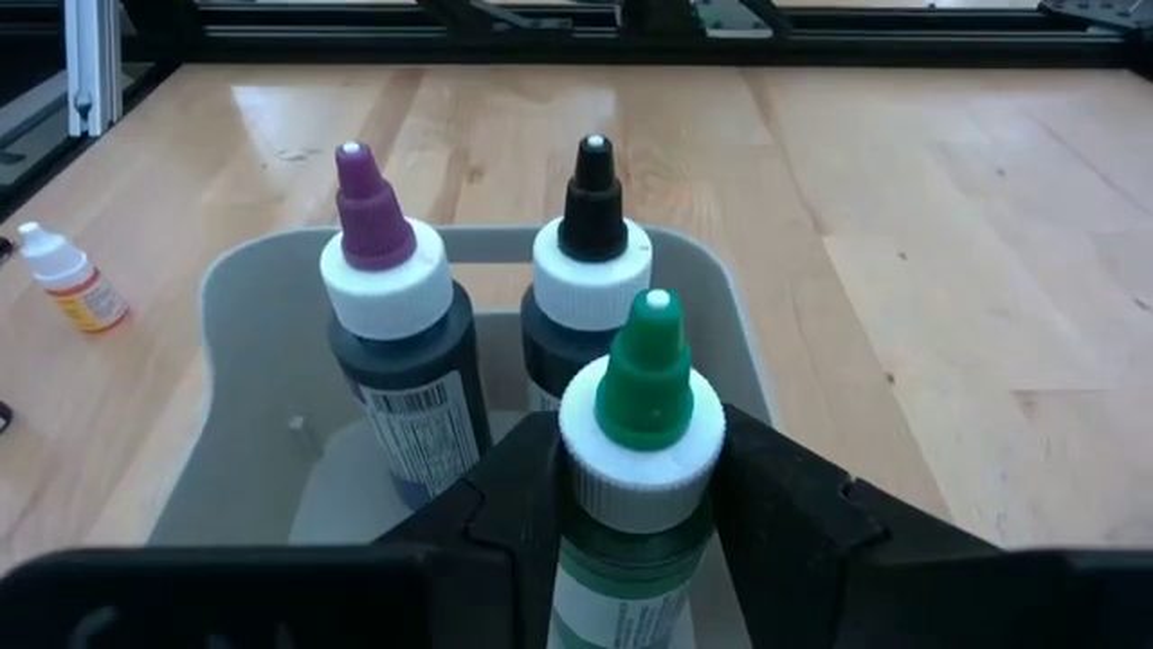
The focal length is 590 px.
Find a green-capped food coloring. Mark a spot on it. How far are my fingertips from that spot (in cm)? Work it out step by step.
Where the fingertips would meet: pixel (636, 426), depth ≈ 10.9 cm
Green-capped food coloring: pixel (642, 433), depth ≈ 8.7 cm
Ahead = object depth − fingertip depth = 8.7 − 10.9 = -2.2 cm
Right of the fingertips ≈ -0.1 cm
Down from the fingertips ≈ -0.3 cm
Straight-line distance = √(ahead² + right² + down²) = √((-2.2)² + (-0.1)² + (-0.3)²) = 2.2 cm
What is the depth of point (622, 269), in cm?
12.6
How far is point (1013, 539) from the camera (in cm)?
18.6
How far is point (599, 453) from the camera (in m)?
0.09
